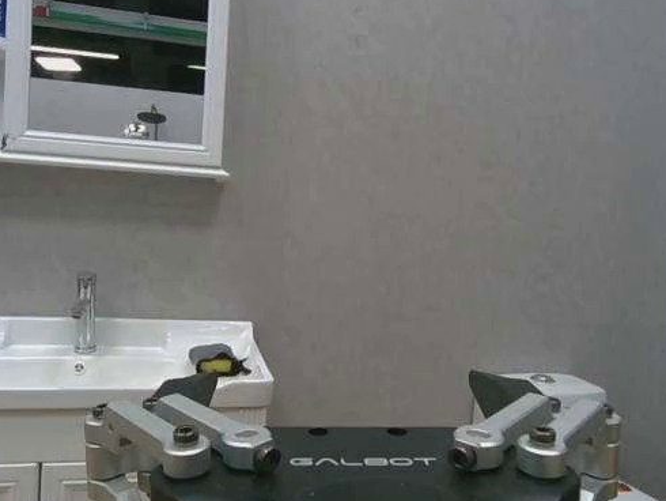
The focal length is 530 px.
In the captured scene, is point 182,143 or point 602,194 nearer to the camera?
point 182,143

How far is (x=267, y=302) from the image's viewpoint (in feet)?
4.72

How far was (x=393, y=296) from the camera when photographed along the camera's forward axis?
152.9cm

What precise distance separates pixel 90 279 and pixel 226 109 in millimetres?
548

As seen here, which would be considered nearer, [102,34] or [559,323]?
[102,34]

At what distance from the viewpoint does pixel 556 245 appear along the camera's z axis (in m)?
1.65

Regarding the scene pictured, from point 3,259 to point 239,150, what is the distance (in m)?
0.64

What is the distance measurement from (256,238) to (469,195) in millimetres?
639

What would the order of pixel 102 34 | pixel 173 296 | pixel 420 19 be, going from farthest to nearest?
pixel 420 19
pixel 173 296
pixel 102 34

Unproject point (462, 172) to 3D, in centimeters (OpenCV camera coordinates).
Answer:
(37.8, -22.8, 156.6)

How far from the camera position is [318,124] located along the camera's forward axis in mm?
1453

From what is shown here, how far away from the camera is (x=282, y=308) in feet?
4.76

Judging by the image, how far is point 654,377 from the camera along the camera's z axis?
69.56 inches

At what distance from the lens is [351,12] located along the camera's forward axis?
1.46m

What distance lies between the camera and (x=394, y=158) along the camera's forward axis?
1513 millimetres

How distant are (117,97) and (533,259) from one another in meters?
1.25

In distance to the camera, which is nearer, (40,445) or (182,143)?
(40,445)

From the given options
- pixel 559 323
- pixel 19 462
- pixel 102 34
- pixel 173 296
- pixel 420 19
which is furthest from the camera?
pixel 559 323

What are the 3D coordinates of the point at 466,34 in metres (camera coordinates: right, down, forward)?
(0.386, -0.622, 1.547)

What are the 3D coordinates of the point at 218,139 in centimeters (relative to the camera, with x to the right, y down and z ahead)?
(-27.6, -26.6, 127.4)

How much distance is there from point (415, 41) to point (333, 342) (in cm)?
87.8

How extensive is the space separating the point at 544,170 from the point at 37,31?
55.50 inches

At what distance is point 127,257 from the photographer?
1340 mm
